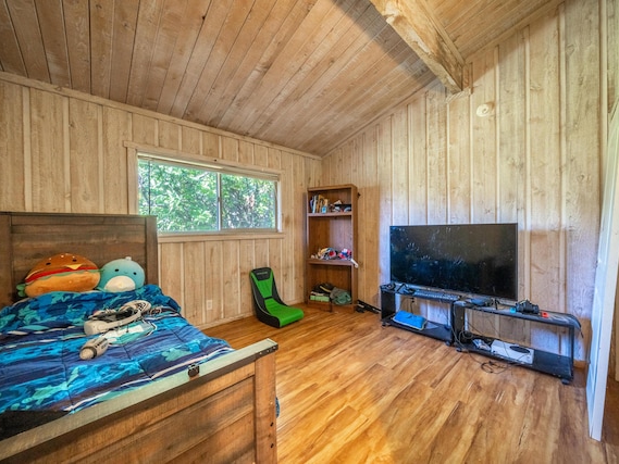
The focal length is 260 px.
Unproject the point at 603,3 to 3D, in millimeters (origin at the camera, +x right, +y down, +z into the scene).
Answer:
(2315, -1799, 2048)

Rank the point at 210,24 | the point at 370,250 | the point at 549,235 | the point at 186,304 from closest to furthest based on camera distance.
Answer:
the point at 210,24 → the point at 549,235 → the point at 186,304 → the point at 370,250

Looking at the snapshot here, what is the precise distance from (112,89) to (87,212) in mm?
1081

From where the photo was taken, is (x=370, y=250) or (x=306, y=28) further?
(x=370, y=250)

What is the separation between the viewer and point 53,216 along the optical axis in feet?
7.00

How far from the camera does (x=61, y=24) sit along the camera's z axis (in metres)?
1.70

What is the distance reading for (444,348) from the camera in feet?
8.25

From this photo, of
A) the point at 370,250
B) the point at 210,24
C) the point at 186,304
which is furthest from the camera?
the point at 370,250

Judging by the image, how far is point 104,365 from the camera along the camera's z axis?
117 centimetres

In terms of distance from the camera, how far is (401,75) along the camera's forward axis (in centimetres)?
280

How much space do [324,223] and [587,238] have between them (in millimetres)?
2862

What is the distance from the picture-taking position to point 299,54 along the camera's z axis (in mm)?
2310

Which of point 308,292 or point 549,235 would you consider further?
point 308,292

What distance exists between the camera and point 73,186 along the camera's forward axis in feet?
7.43

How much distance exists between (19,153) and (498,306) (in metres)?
4.18

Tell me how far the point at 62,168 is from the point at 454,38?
3.68 meters

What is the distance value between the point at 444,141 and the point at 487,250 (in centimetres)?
130

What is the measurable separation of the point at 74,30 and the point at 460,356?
3853mm

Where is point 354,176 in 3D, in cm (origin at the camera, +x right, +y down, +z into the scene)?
(65, -81, 383)

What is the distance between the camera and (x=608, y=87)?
2.05 metres

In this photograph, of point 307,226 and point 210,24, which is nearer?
point 210,24

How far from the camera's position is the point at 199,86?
2.43 metres

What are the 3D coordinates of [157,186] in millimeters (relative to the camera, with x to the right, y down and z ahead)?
(-1579, -475, 2755)
